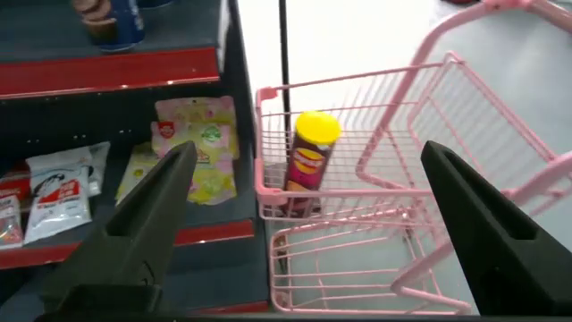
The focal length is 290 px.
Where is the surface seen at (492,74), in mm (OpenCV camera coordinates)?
(1502, -611, 2033)

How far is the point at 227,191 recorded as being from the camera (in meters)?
0.69

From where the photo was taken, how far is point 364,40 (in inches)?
94.52

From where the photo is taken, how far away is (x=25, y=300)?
96.6cm

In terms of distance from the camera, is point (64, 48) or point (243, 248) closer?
point (64, 48)

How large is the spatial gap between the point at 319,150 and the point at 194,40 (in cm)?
22.3

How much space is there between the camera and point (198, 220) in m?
0.68

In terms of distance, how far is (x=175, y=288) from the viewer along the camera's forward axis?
970 mm

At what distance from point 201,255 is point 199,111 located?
0.59m

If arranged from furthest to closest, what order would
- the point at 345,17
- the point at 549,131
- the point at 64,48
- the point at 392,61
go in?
the point at 345,17 > the point at 392,61 > the point at 549,131 > the point at 64,48

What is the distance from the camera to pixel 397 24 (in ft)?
8.42

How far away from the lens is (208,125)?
0.61 metres

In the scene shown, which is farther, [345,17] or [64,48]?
[345,17]

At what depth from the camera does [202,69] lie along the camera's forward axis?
370 millimetres

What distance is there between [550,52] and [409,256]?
222.3 centimetres

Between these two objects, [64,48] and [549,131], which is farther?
[549,131]

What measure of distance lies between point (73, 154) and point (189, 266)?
0.51m

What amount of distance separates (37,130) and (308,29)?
223.8 cm

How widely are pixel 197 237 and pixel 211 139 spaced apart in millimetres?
240

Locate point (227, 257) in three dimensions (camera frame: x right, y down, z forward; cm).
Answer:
(-19.4, 34.3, 102.6)

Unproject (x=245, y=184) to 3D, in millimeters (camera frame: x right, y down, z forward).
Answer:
(-93, 61, 736)

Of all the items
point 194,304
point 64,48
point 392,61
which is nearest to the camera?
point 64,48

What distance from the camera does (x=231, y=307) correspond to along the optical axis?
933mm
